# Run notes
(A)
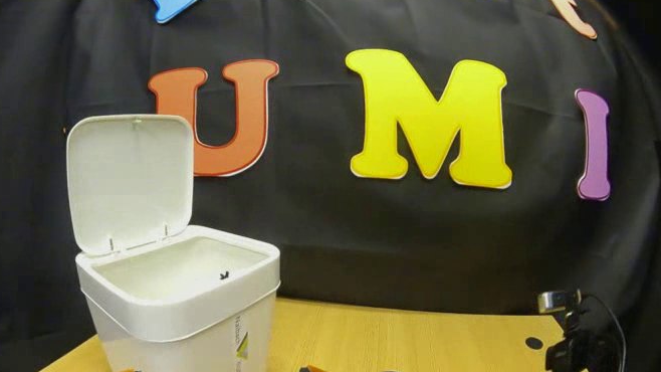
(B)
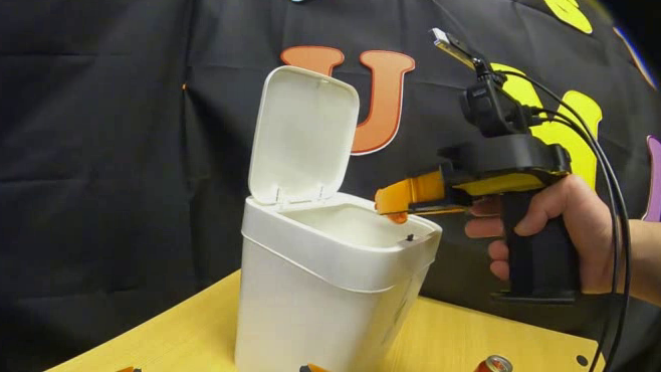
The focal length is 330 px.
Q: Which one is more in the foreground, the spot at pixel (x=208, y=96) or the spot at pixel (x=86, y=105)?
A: the spot at pixel (x=86, y=105)
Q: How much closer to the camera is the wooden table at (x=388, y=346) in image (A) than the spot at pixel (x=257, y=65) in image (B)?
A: 18.3 cm
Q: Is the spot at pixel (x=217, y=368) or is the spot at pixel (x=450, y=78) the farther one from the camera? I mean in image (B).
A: the spot at pixel (x=450, y=78)
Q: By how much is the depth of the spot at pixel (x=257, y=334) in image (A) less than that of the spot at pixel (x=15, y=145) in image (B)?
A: 13.3 cm
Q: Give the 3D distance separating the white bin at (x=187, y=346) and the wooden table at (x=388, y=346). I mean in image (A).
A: about 48.5 cm
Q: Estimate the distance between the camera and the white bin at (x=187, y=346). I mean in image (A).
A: about 23.5 cm
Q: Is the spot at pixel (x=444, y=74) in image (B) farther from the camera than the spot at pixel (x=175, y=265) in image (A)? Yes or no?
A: yes
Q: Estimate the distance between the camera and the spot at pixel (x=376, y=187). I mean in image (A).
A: about 65.9 cm
